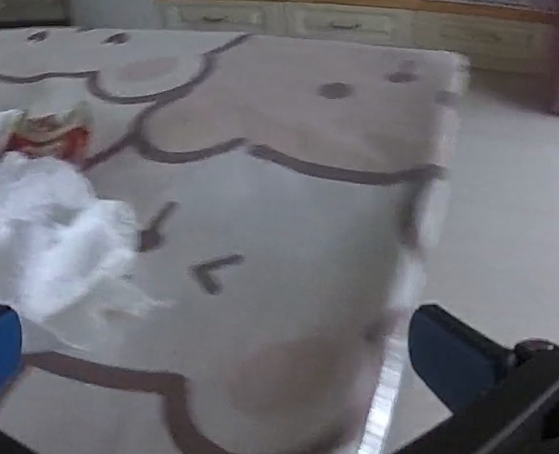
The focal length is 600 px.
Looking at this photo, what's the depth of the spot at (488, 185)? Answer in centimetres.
Approximately 149.2 centimetres.

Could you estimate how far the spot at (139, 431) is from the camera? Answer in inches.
Approximately 9.3 inches.

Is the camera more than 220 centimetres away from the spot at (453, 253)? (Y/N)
N.

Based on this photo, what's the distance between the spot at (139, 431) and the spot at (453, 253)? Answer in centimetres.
Approximately 118.1 centimetres.

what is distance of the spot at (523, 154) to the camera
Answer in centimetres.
Approximately 157.8 centimetres.

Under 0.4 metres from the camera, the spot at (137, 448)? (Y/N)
Y.

